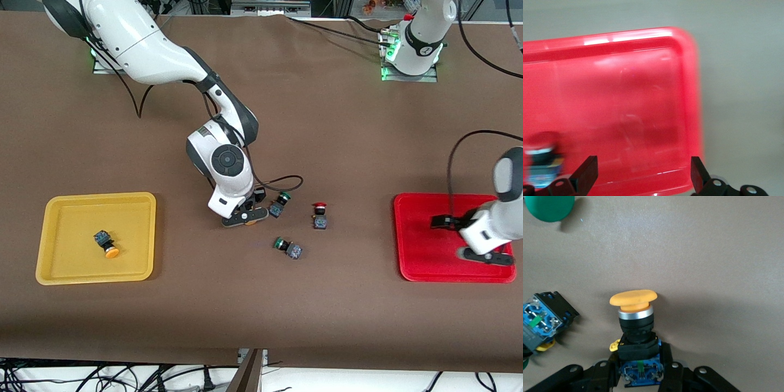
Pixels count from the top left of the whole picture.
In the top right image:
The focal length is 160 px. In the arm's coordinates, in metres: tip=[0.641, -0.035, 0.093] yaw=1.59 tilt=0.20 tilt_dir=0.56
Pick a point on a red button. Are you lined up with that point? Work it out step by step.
Red button: pixel (541, 159)
Spot straight below the gripper: (641, 123)
Error right in the image ~ -0.151 m
Error up in the image ~ -0.037 m
Image right, in the arm's axes = (cos(yaw), sin(yaw)) = (cos(1.59), sin(1.59)) = (-0.019, 1.000)
Image up, in the arm's axes = (-sin(yaw), cos(yaw)) = (-1.000, -0.019)
Move = error right * image right + error up * image up = -0.151 * (-0.019, 1.000) + (-0.037) * (-1.000, -0.019) = (0.040, -0.150) m
Target = tip + move = (0.641, -0.035) + (0.040, -0.150) = (0.681, -0.185) m
Distance to move = sqrt(0.040**2 + (-0.150)**2) = 0.155 m
Lined up (within 0.02 m)? 0.155 >= 0.02, so no
